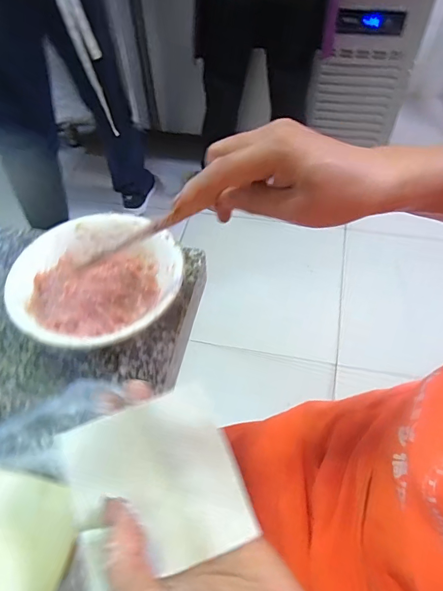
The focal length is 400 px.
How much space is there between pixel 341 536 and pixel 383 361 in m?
0.831

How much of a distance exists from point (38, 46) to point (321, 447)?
3.471 feet

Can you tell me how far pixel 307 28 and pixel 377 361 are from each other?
0.986 metres

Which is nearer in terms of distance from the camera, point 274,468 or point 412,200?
point 412,200

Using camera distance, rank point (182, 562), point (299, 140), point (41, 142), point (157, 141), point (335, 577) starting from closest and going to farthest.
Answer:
point (182, 562)
point (299, 140)
point (335, 577)
point (41, 142)
point (157, 141)

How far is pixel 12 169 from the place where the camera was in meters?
1.107

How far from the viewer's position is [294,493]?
448 millimetres

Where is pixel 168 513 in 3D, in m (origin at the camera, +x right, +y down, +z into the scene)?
(-0.026, 0.107, 0.183)

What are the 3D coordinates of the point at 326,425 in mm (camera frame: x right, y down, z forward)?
(131, 165, 484)

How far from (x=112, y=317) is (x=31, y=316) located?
67mm

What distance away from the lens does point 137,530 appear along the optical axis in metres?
0.158

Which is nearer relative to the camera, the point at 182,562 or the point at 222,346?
the point at 182,562

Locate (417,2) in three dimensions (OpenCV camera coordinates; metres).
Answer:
(0.554, -0.817, 1.242)

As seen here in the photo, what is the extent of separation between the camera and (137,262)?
0.378 meters

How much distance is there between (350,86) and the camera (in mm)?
1449

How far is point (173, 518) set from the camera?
18.2 cm

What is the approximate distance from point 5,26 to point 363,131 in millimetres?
1192

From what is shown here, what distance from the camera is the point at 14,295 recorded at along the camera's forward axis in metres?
0.324

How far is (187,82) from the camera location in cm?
159.6

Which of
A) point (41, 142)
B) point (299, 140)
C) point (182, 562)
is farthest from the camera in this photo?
point (41, 142)

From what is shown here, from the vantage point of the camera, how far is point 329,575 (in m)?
0.370

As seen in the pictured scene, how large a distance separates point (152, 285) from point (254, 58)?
123.3 cm
